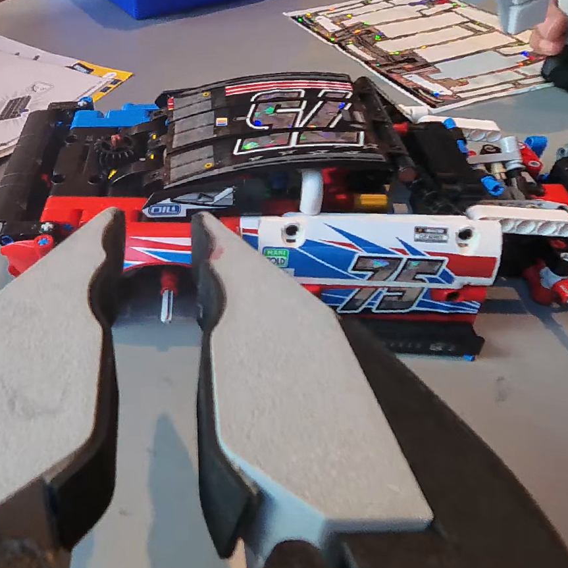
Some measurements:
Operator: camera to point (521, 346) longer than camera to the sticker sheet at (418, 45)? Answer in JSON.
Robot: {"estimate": false}
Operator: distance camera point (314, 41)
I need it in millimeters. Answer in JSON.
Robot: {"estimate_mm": 451}
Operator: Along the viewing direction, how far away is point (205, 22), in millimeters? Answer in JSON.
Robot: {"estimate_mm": 469}
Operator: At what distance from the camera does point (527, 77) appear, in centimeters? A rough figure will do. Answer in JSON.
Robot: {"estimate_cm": 43}
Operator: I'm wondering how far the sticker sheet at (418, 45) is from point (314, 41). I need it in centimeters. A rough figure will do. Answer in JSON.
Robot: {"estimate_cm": 8}
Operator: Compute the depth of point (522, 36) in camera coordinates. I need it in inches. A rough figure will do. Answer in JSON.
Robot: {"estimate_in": 19}
